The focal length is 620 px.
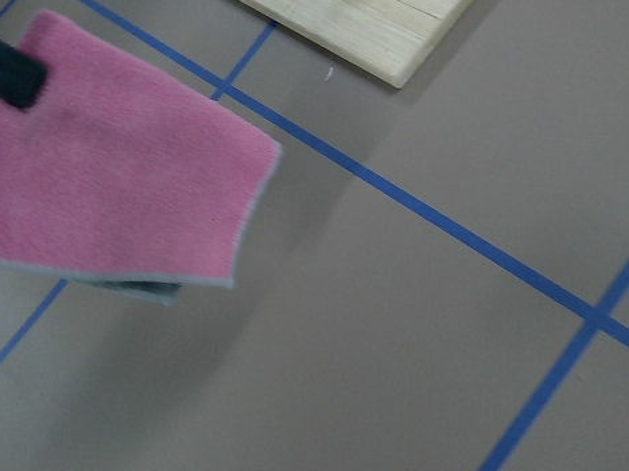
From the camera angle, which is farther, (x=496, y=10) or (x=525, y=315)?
(x=496, y=10)

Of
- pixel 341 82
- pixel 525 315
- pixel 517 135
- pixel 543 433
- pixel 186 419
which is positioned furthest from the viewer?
pixel 341 82

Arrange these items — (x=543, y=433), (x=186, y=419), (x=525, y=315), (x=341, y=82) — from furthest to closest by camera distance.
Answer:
(x=341, y=82) > (x=186, y=419) > (x=525, y=315) > (x=543, y=433)

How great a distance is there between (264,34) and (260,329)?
0.29 meters

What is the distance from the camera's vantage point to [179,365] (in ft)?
1.66

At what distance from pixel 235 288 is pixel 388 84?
213 mm

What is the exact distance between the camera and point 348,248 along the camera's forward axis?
481 millimetres

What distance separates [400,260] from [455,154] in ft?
0.30

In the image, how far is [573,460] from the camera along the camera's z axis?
0.37 meters

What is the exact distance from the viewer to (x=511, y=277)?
1.380 ft

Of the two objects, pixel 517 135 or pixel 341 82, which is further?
pixel 341 82

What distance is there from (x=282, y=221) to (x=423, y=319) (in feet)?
0.49

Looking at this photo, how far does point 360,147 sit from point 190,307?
0.632 ft

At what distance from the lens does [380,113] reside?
51.2 centimetres

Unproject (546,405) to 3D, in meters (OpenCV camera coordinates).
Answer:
(0.145, 0.106, 0.383)

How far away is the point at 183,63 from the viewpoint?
63.3 cm

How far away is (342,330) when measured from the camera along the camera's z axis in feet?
1.50

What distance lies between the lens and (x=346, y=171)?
19.94 inches

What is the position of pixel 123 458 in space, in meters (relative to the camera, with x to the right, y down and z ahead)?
(-0.148, 0.173, 0.498)

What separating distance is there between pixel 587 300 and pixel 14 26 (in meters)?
0.73

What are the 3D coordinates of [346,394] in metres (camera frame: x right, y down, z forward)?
(0.023, 0.112, 0.440)

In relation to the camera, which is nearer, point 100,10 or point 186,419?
point 186,419

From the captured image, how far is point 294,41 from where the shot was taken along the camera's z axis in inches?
22.90
